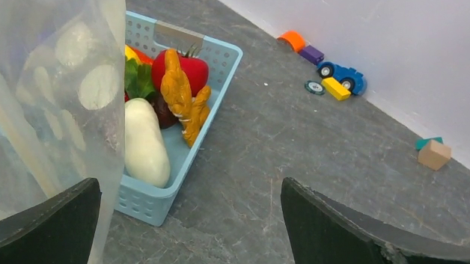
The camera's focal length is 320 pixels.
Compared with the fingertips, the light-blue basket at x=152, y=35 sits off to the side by 64 millimeters to the left.
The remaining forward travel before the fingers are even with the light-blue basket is 374 millimeters.
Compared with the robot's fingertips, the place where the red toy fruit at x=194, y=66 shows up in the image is higher.
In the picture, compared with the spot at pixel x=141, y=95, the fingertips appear lower.
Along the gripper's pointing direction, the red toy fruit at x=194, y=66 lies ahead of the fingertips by 285 millimeters.
